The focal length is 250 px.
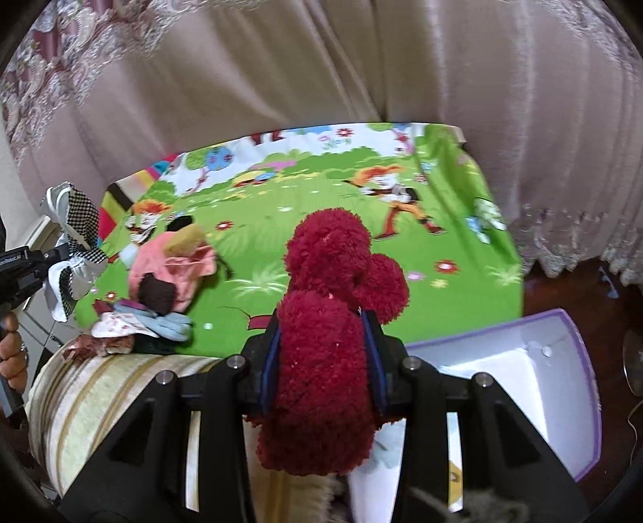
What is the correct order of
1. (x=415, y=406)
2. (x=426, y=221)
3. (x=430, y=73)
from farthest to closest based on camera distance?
(x=430, y=73) → (x=426, y=221) → (x=415, y=406)

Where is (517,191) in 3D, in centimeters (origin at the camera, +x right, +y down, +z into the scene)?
(64.0, -19.6, 62.2)

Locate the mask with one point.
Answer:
(76, 237)

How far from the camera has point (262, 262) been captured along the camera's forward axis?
14.60 inches

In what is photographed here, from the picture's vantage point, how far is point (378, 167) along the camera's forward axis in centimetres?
54.7

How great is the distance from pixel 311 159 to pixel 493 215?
0.472 metres

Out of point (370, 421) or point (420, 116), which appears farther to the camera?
point (420, 116)

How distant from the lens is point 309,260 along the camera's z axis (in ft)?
0.377

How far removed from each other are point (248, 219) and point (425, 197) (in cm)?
34.3

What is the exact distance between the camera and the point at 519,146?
19.78 inches

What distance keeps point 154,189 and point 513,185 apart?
1.125m

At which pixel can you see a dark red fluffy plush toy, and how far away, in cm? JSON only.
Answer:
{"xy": [334, 258], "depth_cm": 11.6}

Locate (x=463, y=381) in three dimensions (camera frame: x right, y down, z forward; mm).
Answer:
(50, 47, 70)

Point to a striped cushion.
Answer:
[101,382]

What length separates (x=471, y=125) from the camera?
1.695 feet

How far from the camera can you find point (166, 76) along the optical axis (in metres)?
0.451

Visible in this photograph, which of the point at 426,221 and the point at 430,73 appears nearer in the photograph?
the point at 426,221

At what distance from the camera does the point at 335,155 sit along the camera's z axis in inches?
24.79

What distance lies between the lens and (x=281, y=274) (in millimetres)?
349

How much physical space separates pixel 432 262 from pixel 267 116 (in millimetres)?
594
